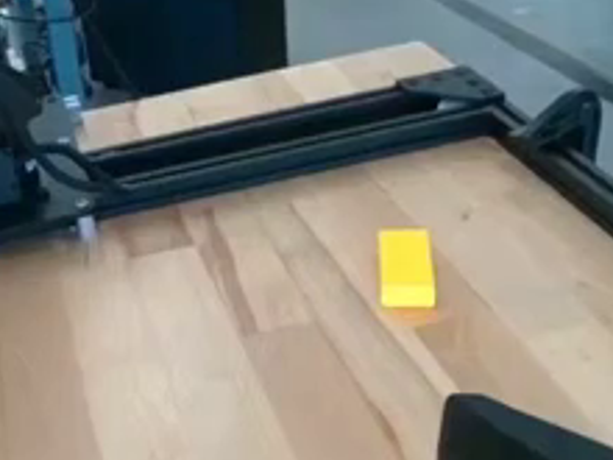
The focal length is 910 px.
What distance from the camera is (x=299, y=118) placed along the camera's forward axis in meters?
0.721

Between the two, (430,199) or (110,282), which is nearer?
(110,282)

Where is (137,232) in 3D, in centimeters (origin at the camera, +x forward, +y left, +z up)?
(62.9, 11.9, -0.2)

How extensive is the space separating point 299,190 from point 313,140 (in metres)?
0.053

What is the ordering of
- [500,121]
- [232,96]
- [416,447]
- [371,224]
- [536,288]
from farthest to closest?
[232,96], [500,121], [371,224], [536,288], [416,447]

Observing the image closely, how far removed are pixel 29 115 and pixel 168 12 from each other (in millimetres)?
2082

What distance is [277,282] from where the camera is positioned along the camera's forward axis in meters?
0.574

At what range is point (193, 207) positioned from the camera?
656 mm

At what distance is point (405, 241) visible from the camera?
22.94 inches

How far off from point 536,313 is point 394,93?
257 mm

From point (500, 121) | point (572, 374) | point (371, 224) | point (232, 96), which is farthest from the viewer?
point (232, 96)

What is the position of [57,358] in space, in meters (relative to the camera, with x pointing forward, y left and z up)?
(0.516, 0.147, -0.075)

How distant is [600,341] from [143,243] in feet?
0.932

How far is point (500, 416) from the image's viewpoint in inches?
4.15

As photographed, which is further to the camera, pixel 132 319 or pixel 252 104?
pixel 252 104

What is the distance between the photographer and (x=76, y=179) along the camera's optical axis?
25.09 inches

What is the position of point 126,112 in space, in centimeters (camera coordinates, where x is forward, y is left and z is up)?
(77.8, 15.6, 10.2)

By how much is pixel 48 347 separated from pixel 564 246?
1.053 feet

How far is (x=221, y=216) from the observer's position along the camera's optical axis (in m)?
0.643

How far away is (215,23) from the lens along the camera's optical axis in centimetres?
255.8

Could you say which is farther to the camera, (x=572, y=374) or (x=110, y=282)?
(x=110, y=282)

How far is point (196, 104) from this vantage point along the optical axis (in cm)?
78.4

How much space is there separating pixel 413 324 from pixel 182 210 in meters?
0.200
